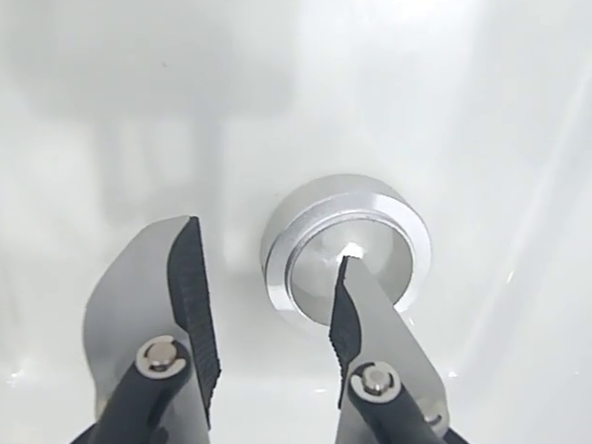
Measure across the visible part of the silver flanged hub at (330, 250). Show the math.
Real size ~ 4.8 cm
Edge pixels: (262, 265), (427, 230)
Apparent size = sqrt((427 - 262)**2 + (265 - 230)**2) = 169 px
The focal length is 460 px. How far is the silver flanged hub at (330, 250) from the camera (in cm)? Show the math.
Depth = focal length * real size / apparent size = 460 * 4.8 / 169 = 13.1 cm
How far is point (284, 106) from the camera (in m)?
0.12
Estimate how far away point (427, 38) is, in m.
0.12
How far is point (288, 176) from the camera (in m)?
0.13
